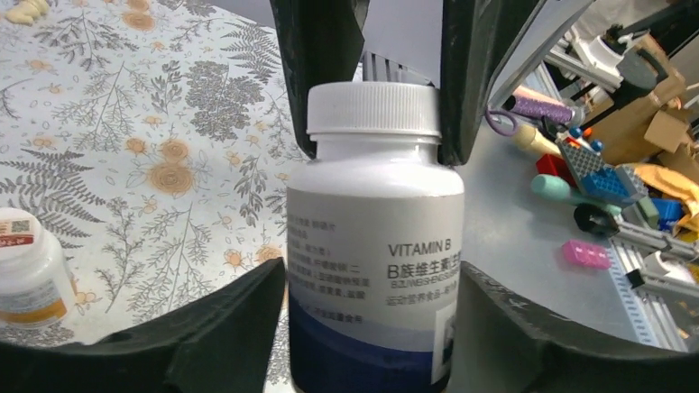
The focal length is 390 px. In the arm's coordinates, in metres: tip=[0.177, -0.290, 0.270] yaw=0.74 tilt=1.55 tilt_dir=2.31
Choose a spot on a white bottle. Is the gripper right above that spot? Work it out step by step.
White bottle: at (374, 196)
Where the gripper would land: (366, 269)
Gap right in the picture ≈ -0.022 m (measured in the arm's xy plane; from this camera angle, the point appears right of the landing spot)
Gap up in the picture ≈ -0.020 m (measured in the arm's xy plane; from this camera angle, the point appears above the landing spot)
Picture right, in the arm's axes = (cos(yaw), sin(yaw)) = (cos(0.74), sin(0.74)) = (0.738, 0.674)
Picture up, in the arm's axes = (-sin(yaw), cos(yaw)) = (-0.674, 0.738)
Move = gap right × picture right + gap up × picture up = -0.022 × (0.738, 0.674) + (-0.020) × (-0.674, 0.738) = (-0.003, -0.030) m
Goal = tip + move = (0.177, -0.290) + (-0.003, -0.030) = (0.174, -0.320) m
Distance to move = √((-0.003)² + (-0.030)²) = 0.030 m
Lined up (within 0.02 m)? 0.030 ≥ 0.02, so no
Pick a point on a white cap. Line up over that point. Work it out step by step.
White cap: at (369, 107)
Where the gripper would land: (366, 269)
Gap right in the picture ≈ -0.029 m
Gap up in the picture ≈ -0.003 m
Picture right, in the arm's axes = (cos(yaw), sin(yaw)) = (cos(0.74), sin(0.74)) = (0.738, 0.674)
Picture up, in the arm's axes = (-sin(yaw), cos(yaw)) = (-0.674, 0.738)
Move = gap right × picture right + gap up × picture up = -0.029 × (0.738, 0.674) + (-0.003) × (-0.674, 0.738) = (-0.019, -0.022) m
Goal = tip + move = (0.177, -0.290) + (-0.019, -0.022) = (0.158, -0.312) m
Distance to move = √((-0.019)² + (-0.022)²) = 0.029 m
Lined up before moving (within 0.02 m)? 0.029 ≥ 0.02, so no
